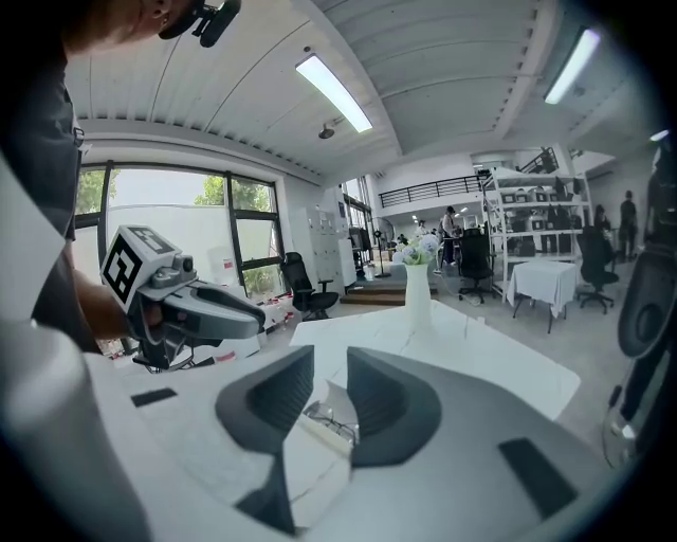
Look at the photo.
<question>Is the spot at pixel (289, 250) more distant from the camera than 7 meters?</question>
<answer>no</answer>
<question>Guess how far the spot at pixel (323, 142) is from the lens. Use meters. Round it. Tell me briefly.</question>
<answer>About 2.3 meters.</answer>
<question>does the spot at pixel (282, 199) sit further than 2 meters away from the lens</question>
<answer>yes</answer>
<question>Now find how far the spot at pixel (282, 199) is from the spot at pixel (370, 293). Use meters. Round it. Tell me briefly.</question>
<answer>That's roughly 2.5 meters.</answer>
